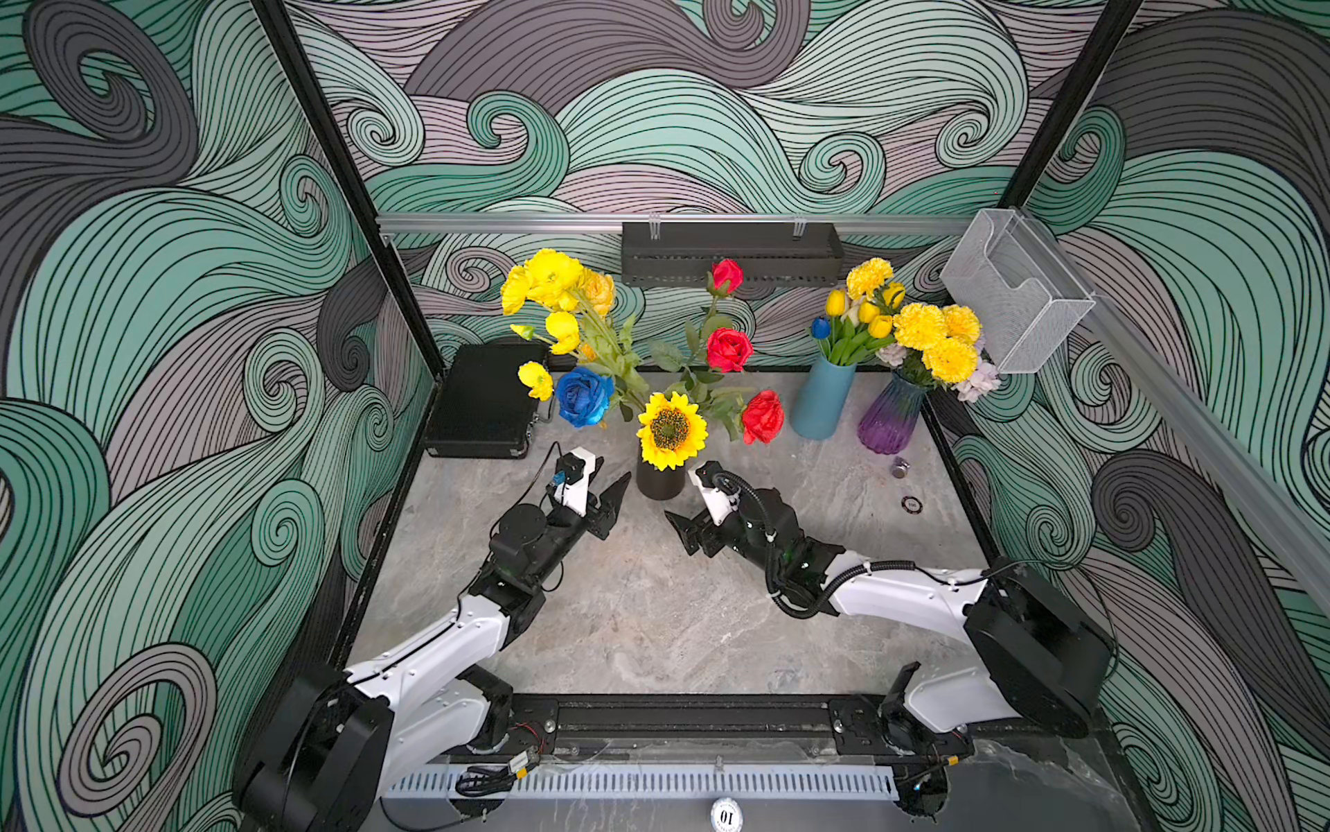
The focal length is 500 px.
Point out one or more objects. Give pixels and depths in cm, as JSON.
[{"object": "yellow tulip bouquet", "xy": [844, 333], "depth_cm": 89.3}, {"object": "teal ceramic vase", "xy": [819, 408], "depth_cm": 102.4}]
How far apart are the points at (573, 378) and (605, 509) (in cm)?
21.9
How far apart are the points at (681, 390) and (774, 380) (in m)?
0.631
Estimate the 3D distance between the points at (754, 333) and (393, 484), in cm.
88.2
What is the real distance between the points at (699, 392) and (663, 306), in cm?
45.4
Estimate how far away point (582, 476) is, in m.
0.672
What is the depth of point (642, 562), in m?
0.922
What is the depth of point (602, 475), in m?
1.041
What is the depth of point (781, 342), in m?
1.232
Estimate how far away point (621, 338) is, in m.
0.741
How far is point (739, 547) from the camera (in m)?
0.721
